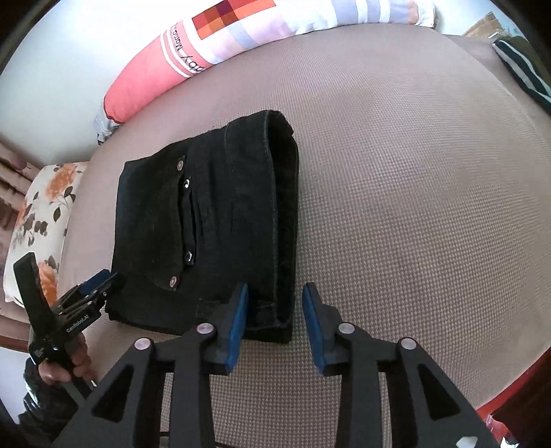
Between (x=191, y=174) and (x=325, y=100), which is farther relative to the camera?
(x=325, y=100)

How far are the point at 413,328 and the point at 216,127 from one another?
0.32 meters

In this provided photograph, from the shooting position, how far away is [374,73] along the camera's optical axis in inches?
7.93

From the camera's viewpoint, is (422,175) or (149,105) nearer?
(422,175)

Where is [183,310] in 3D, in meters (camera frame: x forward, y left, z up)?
(0.171, 0.082, -0.068)

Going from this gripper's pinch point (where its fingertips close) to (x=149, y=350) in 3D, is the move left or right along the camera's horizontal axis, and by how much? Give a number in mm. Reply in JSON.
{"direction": "left", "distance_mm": 48}

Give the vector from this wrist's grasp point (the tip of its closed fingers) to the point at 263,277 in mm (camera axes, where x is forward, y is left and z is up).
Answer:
(4, 8, 9)

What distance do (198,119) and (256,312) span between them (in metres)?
0.31

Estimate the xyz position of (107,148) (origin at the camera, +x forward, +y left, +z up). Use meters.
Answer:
(0.470, 0.520, 0.268)

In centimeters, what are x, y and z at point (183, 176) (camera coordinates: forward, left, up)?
(18.2, 8.5, 5.4)

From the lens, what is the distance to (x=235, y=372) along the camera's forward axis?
0.488ft

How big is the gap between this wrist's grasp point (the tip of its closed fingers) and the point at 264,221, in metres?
0.05

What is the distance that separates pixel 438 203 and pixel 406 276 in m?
0.07

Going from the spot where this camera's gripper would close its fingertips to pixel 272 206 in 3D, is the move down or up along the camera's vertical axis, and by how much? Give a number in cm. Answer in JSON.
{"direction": "up", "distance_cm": 5.5}

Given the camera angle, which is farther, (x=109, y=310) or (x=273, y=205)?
(x=109, y=310)

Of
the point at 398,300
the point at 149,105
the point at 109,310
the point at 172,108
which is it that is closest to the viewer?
the point at 398,300

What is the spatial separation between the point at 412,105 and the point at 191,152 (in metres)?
0.24

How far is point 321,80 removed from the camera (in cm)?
22.6

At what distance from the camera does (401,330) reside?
0.12 metres

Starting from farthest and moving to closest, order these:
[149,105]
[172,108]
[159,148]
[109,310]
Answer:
[149,105] > [172,108] > [159,148] > [109,310]

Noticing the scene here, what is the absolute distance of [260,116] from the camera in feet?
0.47

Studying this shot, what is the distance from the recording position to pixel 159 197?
0.659 feet

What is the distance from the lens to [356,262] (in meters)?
0.15

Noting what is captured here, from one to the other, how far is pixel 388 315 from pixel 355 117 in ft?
0.63

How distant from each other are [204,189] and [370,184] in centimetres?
13.9

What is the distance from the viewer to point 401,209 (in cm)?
14.6

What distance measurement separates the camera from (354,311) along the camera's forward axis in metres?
0.14
